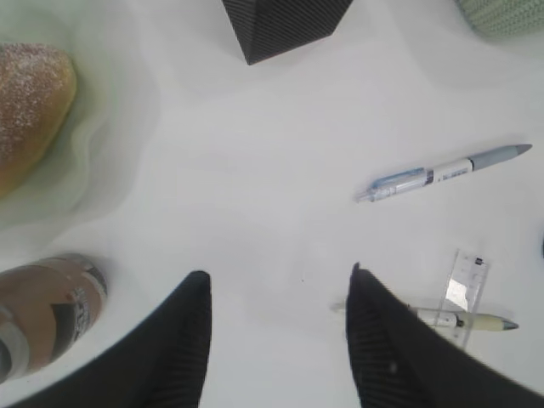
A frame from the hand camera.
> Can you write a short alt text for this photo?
A robot gripper hovers over a white surface with pens, a brown container and a bread-like item on a pale green dish.
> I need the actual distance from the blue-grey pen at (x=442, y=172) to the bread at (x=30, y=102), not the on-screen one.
28.4 cm
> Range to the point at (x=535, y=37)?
33.9 cm
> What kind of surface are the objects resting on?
They are resting on a plain white surface.
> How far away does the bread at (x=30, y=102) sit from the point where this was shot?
24.8 cm
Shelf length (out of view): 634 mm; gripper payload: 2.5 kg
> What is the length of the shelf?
634 mm
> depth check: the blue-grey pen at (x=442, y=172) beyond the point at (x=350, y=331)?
Yes
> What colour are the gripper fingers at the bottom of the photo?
Black
